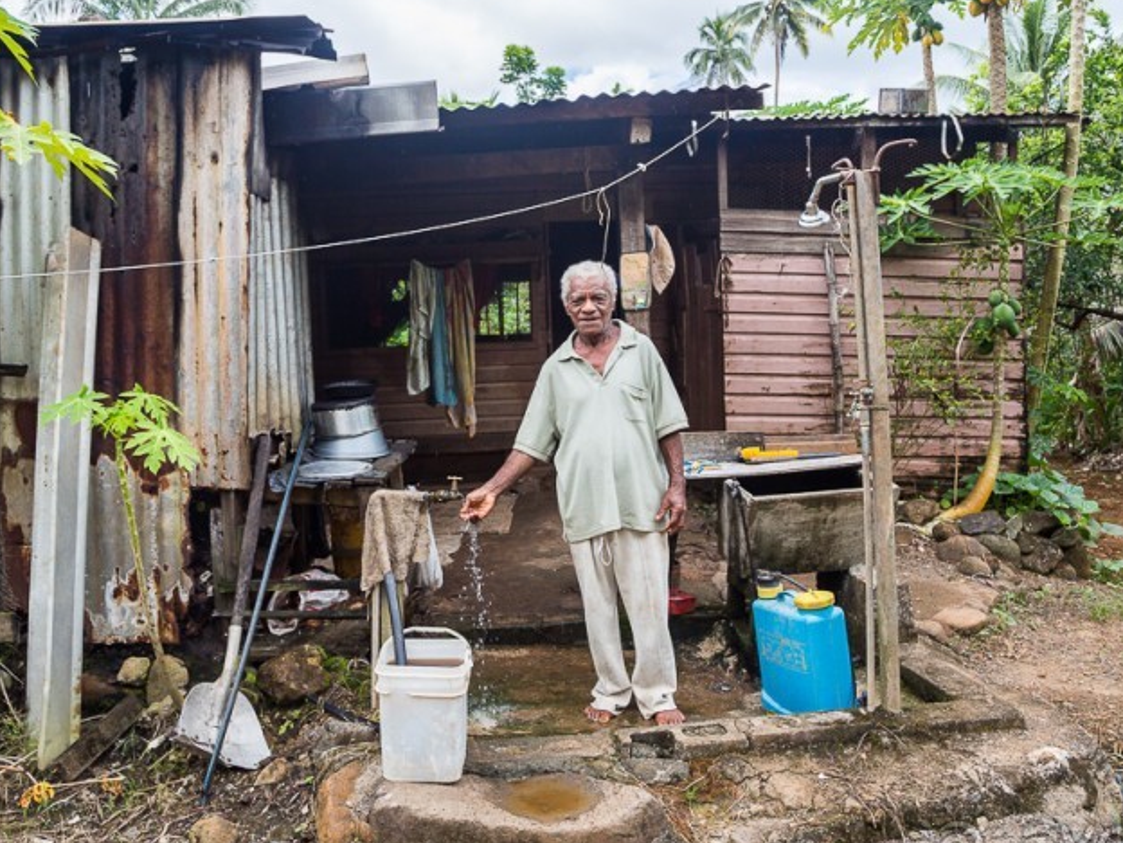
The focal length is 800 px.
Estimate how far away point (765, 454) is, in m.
5.234
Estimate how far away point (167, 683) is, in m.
4.816
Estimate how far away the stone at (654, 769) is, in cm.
328.5
